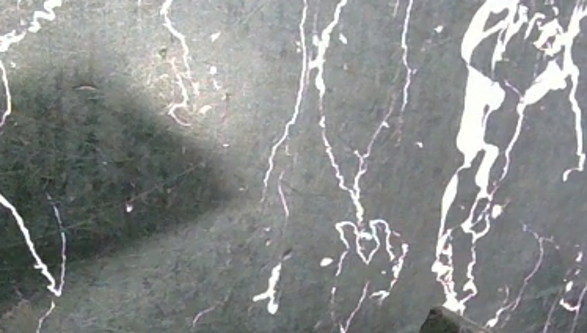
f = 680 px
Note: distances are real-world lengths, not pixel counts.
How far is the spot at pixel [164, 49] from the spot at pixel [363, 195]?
roughly 7.9 centimetres

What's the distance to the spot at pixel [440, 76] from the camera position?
The spot at pixel [440, 76] sits about 20.3 centimetres away.

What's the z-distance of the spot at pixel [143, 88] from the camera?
About 15.1 centimetres from the camera.

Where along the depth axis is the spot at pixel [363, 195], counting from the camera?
Close to 20.2 centimetres.

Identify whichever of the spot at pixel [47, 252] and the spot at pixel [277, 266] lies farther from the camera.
That would be the spot at pixel [277, 266].

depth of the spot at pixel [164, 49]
Maybe 15.1 centimetres.

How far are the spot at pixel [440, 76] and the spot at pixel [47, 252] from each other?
Looks like 12.0 centimetres.

